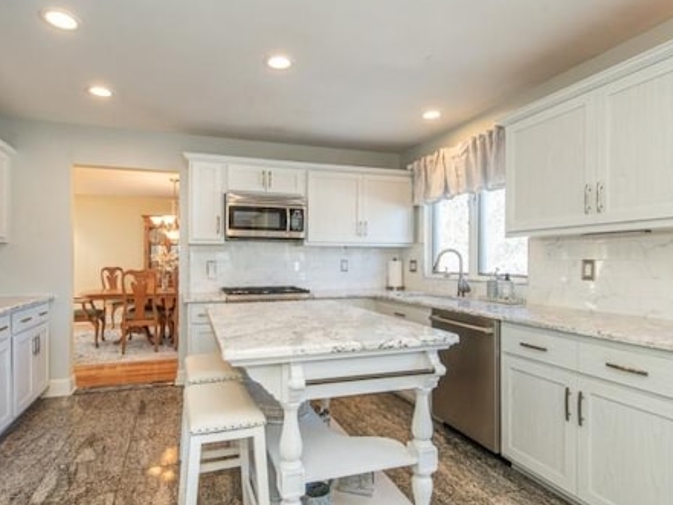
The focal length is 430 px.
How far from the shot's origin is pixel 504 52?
2.67 meters

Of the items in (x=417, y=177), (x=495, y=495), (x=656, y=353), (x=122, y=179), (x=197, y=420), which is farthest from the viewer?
(x=122, y=179)

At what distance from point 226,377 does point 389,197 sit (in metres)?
3.06

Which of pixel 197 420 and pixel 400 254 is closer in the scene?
pixel 197 420

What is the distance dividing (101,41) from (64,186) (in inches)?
74.6

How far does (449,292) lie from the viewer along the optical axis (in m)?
4.09

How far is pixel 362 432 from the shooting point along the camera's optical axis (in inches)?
118

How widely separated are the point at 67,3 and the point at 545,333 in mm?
2871

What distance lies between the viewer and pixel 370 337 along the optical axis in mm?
1621

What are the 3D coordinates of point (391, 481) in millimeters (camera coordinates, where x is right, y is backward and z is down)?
(270, -2125, 1150)

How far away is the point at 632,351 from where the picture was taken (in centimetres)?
185

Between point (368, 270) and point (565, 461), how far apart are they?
2963mm

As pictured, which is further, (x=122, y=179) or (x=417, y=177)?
(x=122, y=179)

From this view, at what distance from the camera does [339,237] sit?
442 centimetres

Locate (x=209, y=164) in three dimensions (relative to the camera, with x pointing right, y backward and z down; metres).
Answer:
(-1.17, -3.95, -0.81)

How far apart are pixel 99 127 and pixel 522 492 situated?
14.2 feet

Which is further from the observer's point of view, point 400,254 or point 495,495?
point 400,254

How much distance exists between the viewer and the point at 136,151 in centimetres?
405

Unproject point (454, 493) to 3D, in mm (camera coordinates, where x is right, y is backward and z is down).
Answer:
(607, -2226, 1260)

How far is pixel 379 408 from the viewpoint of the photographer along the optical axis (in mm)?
3529

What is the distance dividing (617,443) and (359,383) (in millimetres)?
1204

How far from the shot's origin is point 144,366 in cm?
469

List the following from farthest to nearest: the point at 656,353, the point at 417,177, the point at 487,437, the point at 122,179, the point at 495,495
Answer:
the point at 122,179, the point at 417,177, the point at 487,437, the point at 495,495, the point at 656,353
